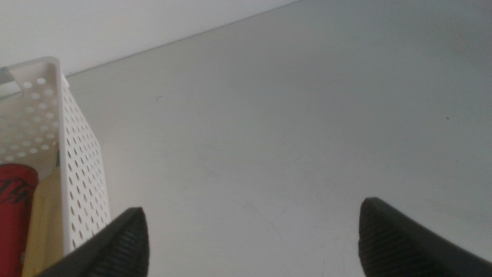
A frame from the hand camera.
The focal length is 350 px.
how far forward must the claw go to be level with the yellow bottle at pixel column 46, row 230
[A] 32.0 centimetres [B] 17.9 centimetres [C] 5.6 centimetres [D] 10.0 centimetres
[B]
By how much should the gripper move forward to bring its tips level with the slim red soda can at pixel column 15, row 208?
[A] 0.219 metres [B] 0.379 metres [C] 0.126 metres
[A]
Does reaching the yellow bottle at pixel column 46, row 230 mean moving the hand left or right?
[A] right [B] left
[B]
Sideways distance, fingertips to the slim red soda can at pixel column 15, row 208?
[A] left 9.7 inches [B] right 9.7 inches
[A]
